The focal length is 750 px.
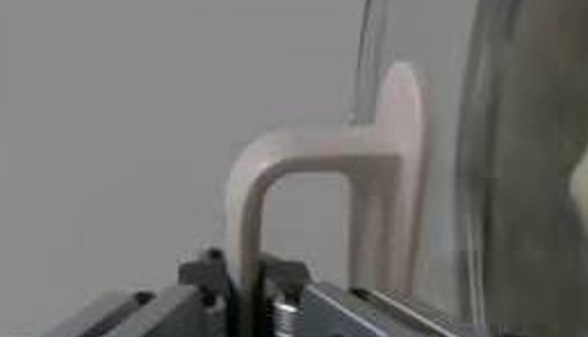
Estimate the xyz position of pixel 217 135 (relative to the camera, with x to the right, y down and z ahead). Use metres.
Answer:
(-0.053, -0.023, 0.513)

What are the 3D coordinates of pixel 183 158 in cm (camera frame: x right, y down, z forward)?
(-7.7, -0.7, 51.2)

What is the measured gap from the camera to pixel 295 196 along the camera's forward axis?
20.74 inches

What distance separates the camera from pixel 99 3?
1.610 feet

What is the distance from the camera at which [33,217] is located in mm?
501

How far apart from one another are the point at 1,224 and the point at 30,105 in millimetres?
84

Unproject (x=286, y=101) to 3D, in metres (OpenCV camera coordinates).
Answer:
(-0.007, -0.047, 0.517)

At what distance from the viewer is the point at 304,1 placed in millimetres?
511

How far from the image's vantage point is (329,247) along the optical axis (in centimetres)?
53.3

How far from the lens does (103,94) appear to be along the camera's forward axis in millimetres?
499

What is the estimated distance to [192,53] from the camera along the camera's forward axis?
19.86 inches

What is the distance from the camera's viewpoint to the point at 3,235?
50.0 cm

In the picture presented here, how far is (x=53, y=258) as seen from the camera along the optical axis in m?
0.506
